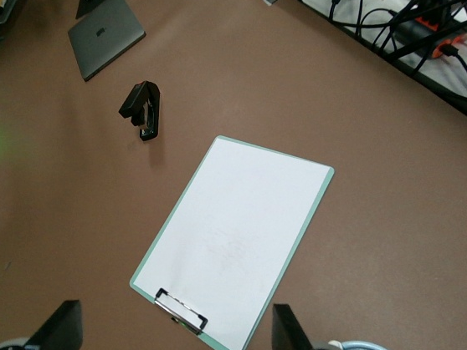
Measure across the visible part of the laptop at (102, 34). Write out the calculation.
Actual size ≈ 21.1 cm
Endpoints: (75, 56), (132, 12)
Size in pixels = √((132 − 75)² + (56 − 12)²) = 72 px
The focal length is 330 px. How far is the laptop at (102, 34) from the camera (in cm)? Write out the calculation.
Distance = focal length × actual size / size in pixels = 330 × 21.1 / 72 = 96.7 cm
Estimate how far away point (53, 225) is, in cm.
68.8
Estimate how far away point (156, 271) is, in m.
0.531
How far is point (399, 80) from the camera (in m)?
0.497
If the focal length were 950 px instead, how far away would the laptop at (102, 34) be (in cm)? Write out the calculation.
Distance = focal length × actual size / size in pixels = 950 × 21.1 / 72 = 278.4 cm
